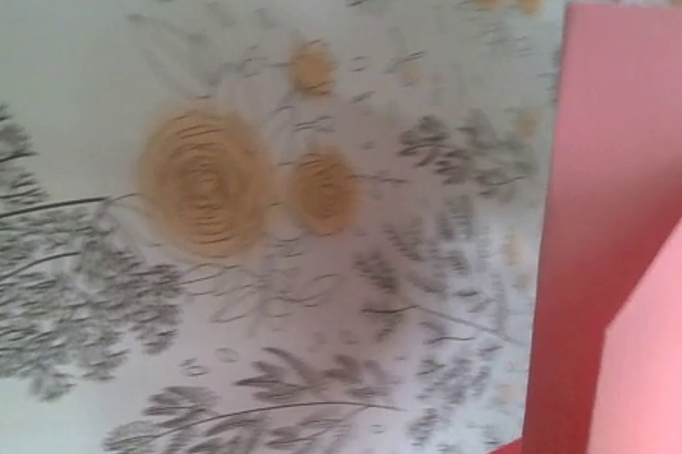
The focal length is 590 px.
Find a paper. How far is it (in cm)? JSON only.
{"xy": [676, 120], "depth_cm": 9.9}
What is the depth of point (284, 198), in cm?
18.0
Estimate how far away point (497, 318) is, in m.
0.272
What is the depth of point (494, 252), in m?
0.268
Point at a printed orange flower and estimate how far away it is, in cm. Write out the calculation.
Pixel: (207, 163)
Edges: (190, 250), (219, 109)
Span in pixels = sqrt((219 - 190)^2 + (250 - 109)^2) = 144 px
Real span ≈ 4.0 cm
Depth = focal length * real span / span in pixels = 590 * 4.0 / 144 = 16.4 cm
